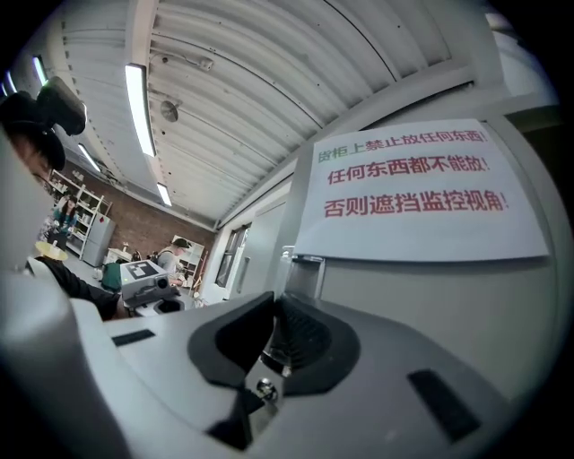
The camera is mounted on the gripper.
**Question:** The surface at (281, 133) and the surface at (181, 221): which one is nearer to the camera? Reply in plain English.
**Answer:** Of the surface at (281, 133) and the surface at (181, 221), nearest the camera position is the surface at (281, 133).

**Question:** the camera and the surface at (182, 183) more than 4 m apart? (yes/no)
**Answer:** No.

**Question:** how far away is the surface at (268, 172) from the camera in this shot
Round it. Reply in plain English.
**Answer:** The estimated depth of the surface at (268, 172) from the camera is 1.8 m.

